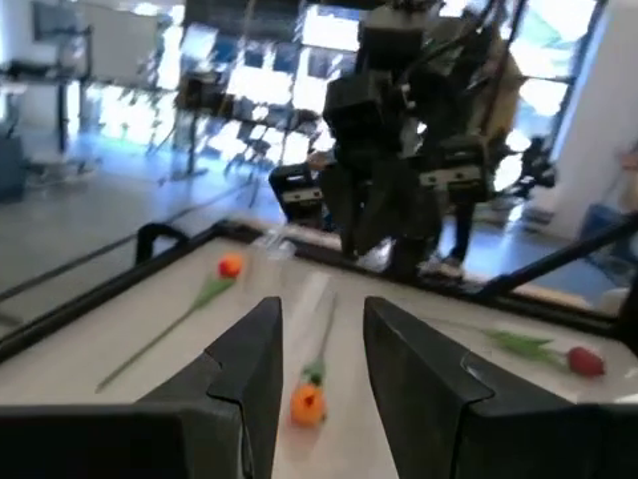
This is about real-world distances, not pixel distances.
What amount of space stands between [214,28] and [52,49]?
153.8 centimetres

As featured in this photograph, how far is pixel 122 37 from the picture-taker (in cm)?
415.3

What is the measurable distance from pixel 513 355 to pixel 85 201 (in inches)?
142.14

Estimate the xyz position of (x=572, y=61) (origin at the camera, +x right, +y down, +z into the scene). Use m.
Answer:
(2.384, -1.680, 4.271)

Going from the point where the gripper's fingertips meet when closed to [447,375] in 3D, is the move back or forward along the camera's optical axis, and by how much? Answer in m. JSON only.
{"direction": "back", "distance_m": 0.042}

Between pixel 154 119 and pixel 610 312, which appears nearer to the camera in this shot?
pixel 610 312

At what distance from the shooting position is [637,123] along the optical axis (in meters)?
4.211

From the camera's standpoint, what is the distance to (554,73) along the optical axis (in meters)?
4.321

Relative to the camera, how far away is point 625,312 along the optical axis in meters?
0.723

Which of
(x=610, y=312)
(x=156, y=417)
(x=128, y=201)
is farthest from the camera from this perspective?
(x=128, y=201)

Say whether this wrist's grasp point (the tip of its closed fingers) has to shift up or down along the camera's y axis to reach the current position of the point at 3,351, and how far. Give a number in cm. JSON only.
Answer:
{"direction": "down", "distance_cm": 9.2}

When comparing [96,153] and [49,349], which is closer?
[49,349]

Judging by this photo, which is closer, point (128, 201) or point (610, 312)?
point (610, 312)

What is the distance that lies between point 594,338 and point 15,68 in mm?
4209

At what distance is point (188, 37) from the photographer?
4.320 meters

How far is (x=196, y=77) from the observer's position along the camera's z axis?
416.0cm

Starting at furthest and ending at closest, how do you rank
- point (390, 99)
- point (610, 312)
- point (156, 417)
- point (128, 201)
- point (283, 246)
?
point (128, 201) > point (610, 312) > point (283, 246) > point (390, 99) > point (156, 417)

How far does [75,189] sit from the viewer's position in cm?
367.0

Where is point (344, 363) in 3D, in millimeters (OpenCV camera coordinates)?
(30, 152, 531)

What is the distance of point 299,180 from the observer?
0.380 m

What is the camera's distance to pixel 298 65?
13.874 ft

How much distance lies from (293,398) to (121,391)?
0.547 ft

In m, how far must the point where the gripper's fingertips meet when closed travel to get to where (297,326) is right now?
0.492

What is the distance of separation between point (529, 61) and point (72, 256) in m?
4.395

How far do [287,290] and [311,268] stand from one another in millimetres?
124

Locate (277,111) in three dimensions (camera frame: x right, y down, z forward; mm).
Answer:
(-436, -1307, 4385)

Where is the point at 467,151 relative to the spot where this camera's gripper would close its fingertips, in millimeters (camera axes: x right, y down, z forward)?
(109, -86, 222)
